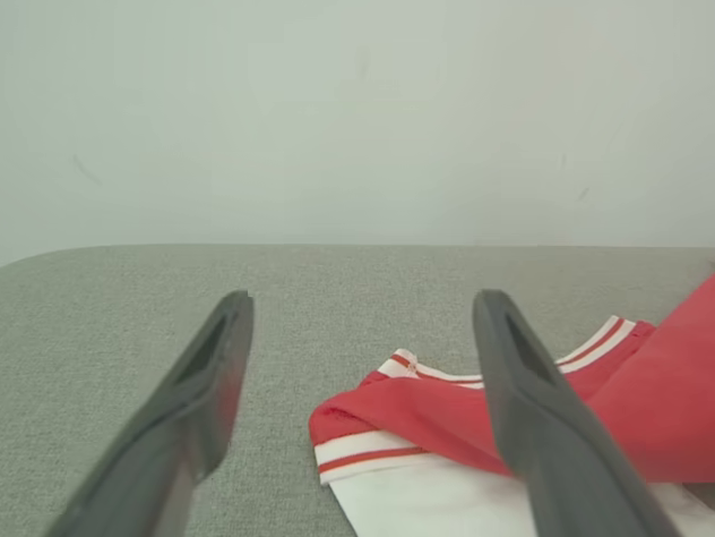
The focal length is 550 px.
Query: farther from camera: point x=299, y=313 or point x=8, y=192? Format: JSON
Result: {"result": "point x=8, y=192"}
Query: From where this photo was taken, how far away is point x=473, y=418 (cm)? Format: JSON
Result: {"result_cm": 23.6}
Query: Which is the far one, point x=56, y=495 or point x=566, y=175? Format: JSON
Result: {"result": "point x=566, y=175"}
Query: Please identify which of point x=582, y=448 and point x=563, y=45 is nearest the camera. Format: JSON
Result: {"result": "point x=582, y=448"}
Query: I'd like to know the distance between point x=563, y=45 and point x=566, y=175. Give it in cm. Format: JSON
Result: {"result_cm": 14.1}
